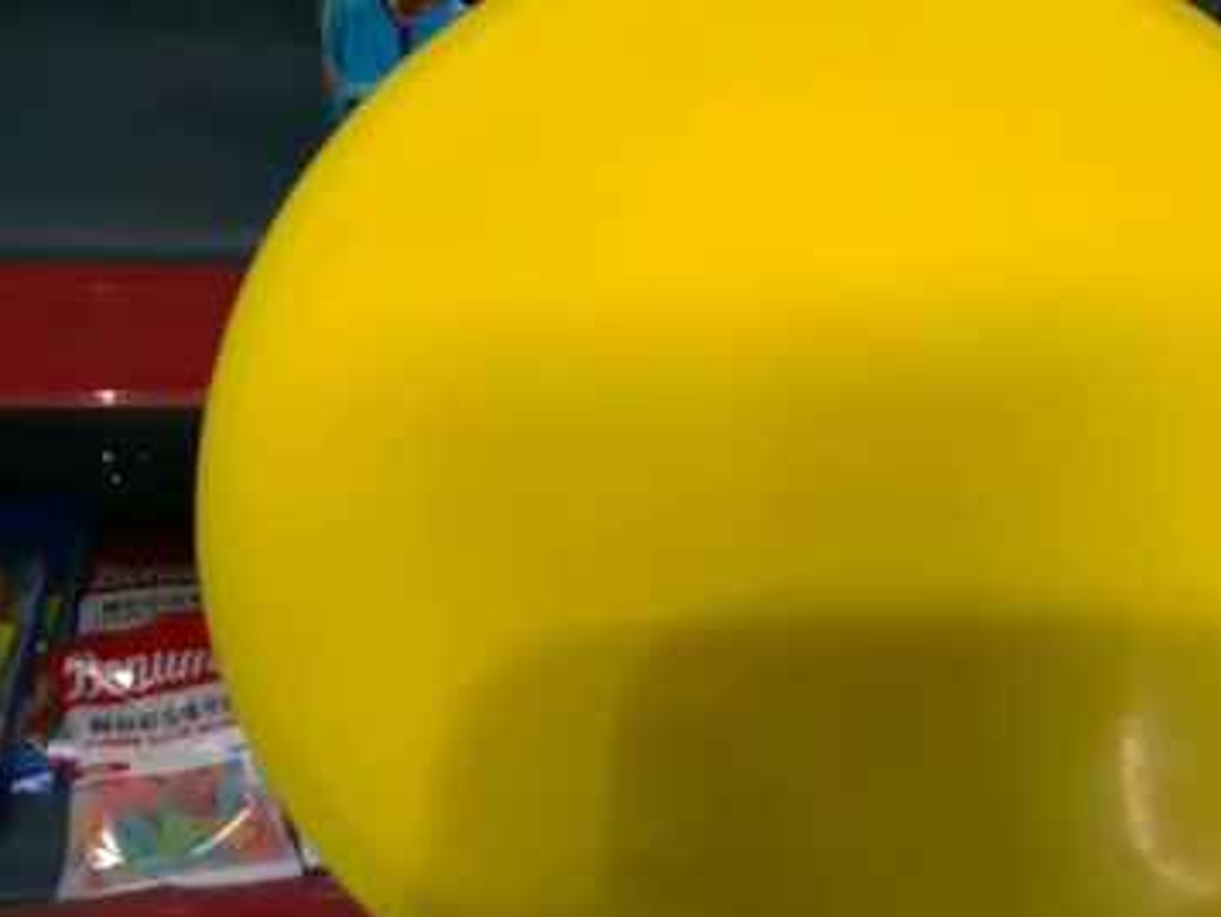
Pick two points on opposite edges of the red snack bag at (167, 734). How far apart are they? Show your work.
Actual size ≈ 16.4 cm
Endpoints: (157, 622), (181, 885)
Apparent size = sqrt((181 - 157)^2 + (885 - 622)^2) = 264 px
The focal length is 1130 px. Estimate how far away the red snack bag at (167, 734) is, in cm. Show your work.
Distance from the camera = focal length * actual size / apparent size = 1130 * 16.4 / 264 = 70.2 cm
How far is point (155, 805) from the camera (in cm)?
65.1
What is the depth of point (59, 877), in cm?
63.2
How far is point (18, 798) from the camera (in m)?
0.651
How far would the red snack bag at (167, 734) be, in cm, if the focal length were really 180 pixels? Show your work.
Distance from the camera = focal length * actual size / apparent size = 180 * 16.4 / 264 = 11.2 cm
